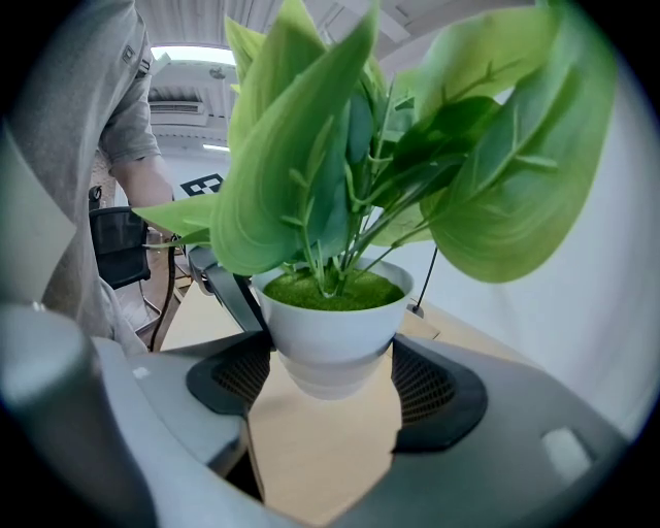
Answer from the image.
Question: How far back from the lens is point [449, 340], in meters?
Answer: Estimated at 0.404 meters.

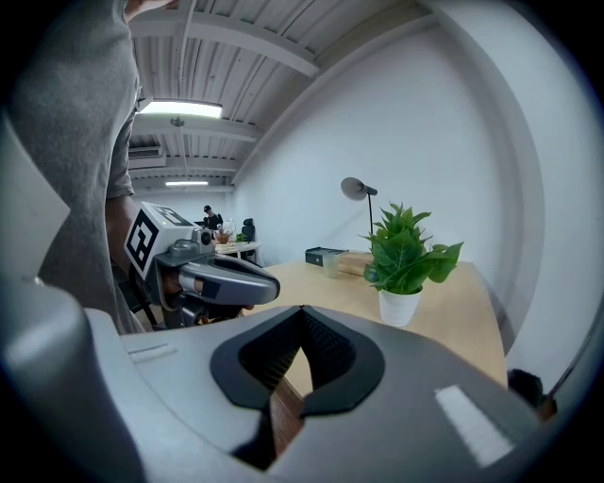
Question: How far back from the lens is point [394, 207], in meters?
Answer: Estimated at 0.341 meters.

